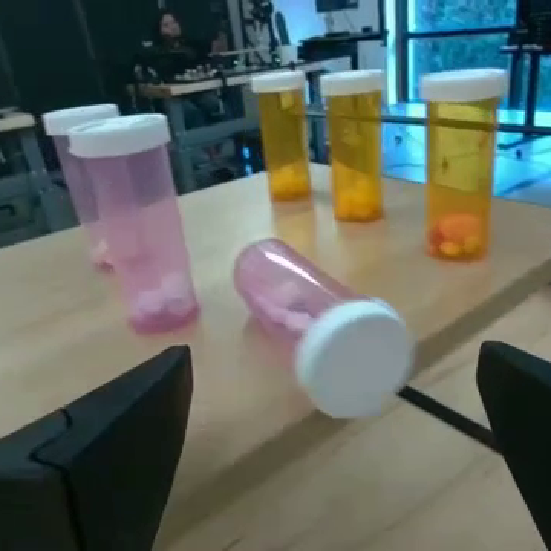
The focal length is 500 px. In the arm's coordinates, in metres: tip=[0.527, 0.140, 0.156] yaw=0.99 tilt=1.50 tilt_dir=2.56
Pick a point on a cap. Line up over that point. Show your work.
Cap: at (355, 349)
Going straight down, the gripper lands at: (334, 366)
Offset right in the picture ≈ 0.004 m
Offset up in the picture ≈ -0.001 m
Picture right, in the arm's axes = (cos(yaw), sin(yaw)) = (cos(0.99), sin(0.99)) = (0.549, 0.836)
Picture up, in the arm's axes = (-sin(yaw), cos(yaw)) = (-0.836, 0.549)
Move = offset right · picture right + offset up · picture up = 0.004 · (0.549, 0.836) + (-0.001) · (-0.836, 0.549) = (0.003, 0.003) m
Target = tip + move = (0.527, 0.140) + (0.003, 0.003) = (0.530, 0.143) m
Distance to move = √(0.003² + 0.003²) = 0.004 m
Lined up before the move (within 0.02 m)? 0.004 < 0.02, so yes
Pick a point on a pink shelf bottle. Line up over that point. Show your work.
Pink shelf bottle: at (63, 115)
Going straight down, the gripper lands at: (334, 366)
Offset right in the picture ≈ -0.089 m
Offset up in the picture ≈ 0.098 m
Picture right, in the arm's axes = (cos(yaw), sin(yaw)) = (cos(0.99), sin(0.99)) = (0.549, 0.836)
Picture up, in the arm's axes = (-sin(yaw), cos(yaw)) = (-0.836, 0.549)
Move = offset right · picture right + offset up · picture up = -0.089 · (0.549, 0.836) + 0.098 · (-0.836, 0.549) = (-0.131, -0.021) m
Target = tip + move = (0.527, 0.140) + (-0.131, -0.021) = (0.396, 0.119) m
Distance to move = √((-0.131)² + (-0.021)²) = 0.133 m
Lined up before the move (within 0.02 m)? 0.133 ≥ 0.02, so no
